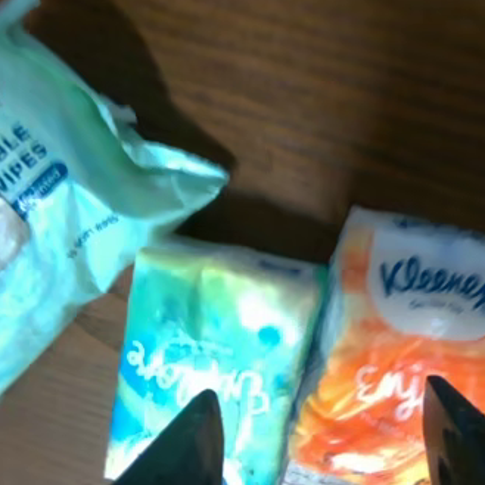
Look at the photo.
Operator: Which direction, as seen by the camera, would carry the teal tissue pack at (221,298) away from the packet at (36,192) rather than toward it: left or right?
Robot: right
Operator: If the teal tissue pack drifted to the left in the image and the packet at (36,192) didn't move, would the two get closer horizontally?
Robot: yes
